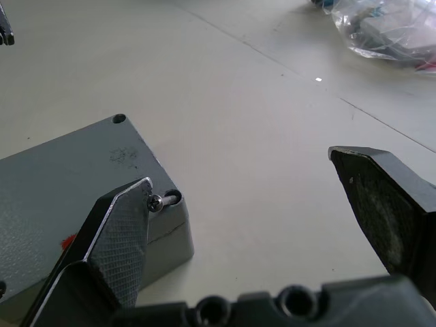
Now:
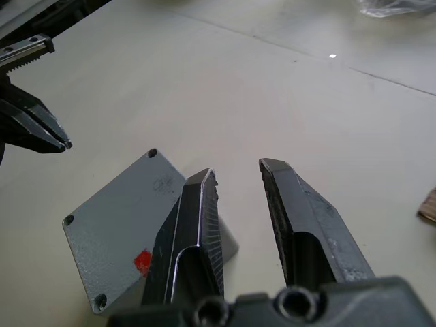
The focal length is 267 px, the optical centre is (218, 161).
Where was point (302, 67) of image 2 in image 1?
[288, 82]
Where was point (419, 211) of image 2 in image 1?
hidden
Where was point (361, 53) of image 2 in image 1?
[345, 84]
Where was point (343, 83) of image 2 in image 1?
[326, 106]
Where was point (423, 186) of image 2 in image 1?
hidden
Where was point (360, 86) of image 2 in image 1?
[341, 113]
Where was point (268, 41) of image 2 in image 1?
[258, 51]
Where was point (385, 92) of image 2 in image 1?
[364, 123]
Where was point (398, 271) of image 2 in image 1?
hidden
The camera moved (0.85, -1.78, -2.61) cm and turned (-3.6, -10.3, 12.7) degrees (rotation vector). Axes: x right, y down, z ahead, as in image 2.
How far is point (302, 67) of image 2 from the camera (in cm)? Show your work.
Match in image 1: (288, 82)
Lens distortion: small
Without the rotation = (288, 82) rotated by (3.6, 10.3, -12.7) degrees = (321, 38)
Parallax in y = 38 - 67 = -29 px
Pixels from centre = 38 - 161 = -123 px
Depth = (focal length * move down - pixels from centre * move ahead) / parallax = (267 * (-1.78) - (-123) * (-2.61)) / (-29) = (-475.26 - 321.03) / (-29) = -796.29 / (-29) = 27.5 cm
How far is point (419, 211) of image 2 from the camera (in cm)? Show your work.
Match in image 1: hidden, so can't triangulate
Depth ~ 15.7 cm
